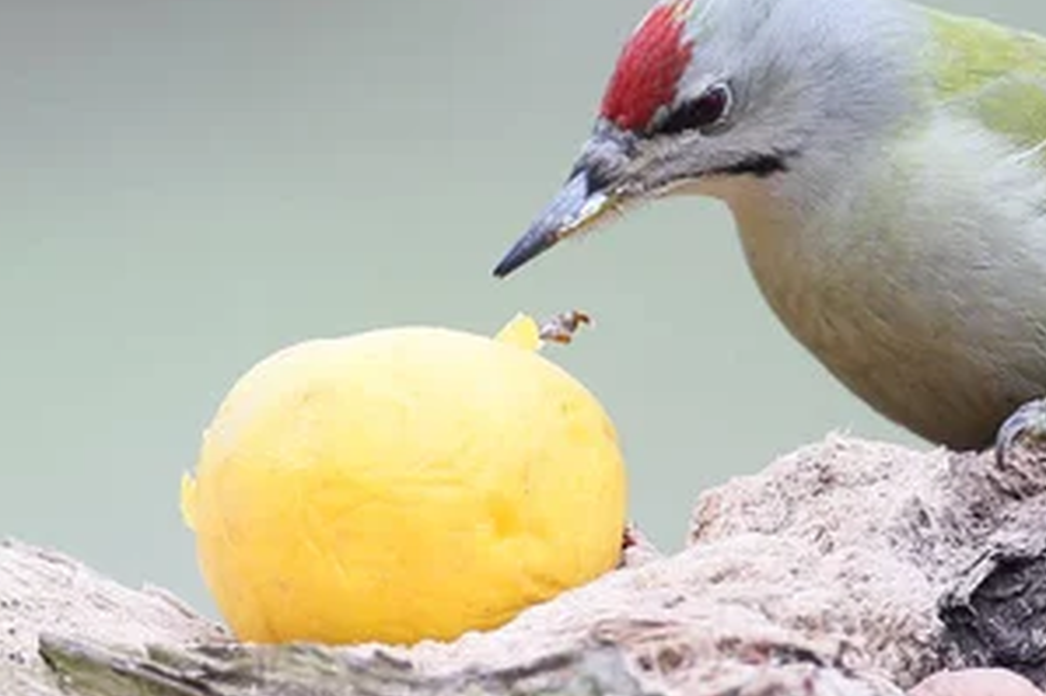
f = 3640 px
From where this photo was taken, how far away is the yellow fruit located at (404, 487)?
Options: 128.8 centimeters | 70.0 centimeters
70.0 centimeters

